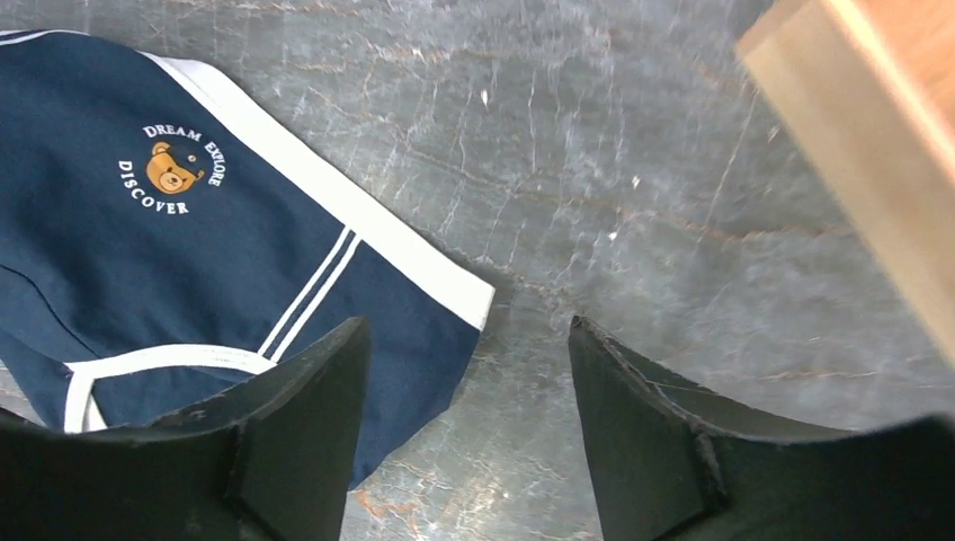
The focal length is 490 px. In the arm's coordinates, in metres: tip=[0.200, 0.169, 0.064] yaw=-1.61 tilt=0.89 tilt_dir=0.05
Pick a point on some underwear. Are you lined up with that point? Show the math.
Underwear: at (197, 247)
Where the gripper would land, going straight down: (484, 312)
Offset right in the image ≈ -0.126 m
Offset up in the image ≈ 0.027 m
Image right, in the arm's axes = (cos(yaw), sin(yaw)) = (cos(-1.61), sin(-1.61)) = (-0.039, -0.999)
Image up, in the arm's axes = (-sin(yaw), cos(yaw)) = (0.999, -0.039)
Move = offset right · image right + offset up · image up = -0.126 · (-0.039, -0.999) + 0.027 · (0.999, -0.039) = (0.032, 0.125) m
Goal = tip + move = (0.200, 0.169) + (0.032, 0.125) = (0.232, 0.294) m
Length of the move = √(0.032² + 0.125²) = 0.129 m
Lined up (within 0.02 m)? 0.129 ≥ 0.02, so no
